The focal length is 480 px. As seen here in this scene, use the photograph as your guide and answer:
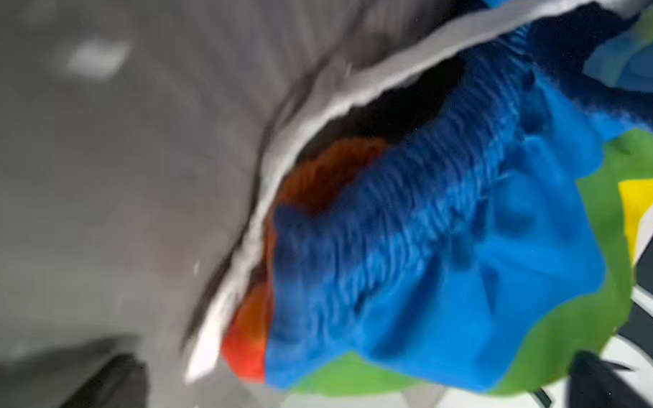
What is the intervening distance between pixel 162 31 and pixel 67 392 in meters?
0.073

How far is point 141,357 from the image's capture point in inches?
4.56

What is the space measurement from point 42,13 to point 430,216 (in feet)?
0.277

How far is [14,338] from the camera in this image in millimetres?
69

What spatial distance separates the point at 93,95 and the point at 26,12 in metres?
0.012

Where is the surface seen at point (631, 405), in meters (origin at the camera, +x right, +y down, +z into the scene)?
(0.048, 0.029, 0.081)

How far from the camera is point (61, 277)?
0.221 ft

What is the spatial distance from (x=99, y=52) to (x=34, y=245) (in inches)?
0.98

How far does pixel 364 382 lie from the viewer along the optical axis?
143 mm

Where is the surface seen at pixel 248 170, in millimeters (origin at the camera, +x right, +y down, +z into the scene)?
(-15, -7, 94)

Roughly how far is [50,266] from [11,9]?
37mm

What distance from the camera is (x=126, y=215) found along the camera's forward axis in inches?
2.74

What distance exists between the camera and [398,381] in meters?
0.147

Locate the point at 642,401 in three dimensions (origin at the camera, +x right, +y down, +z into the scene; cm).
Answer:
(5.2, 2.9, 8.4)

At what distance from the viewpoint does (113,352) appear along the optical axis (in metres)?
0.101

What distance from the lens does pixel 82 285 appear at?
7.3 cm

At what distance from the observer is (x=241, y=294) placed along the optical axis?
0.130 metres

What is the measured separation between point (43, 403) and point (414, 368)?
7.6 cm
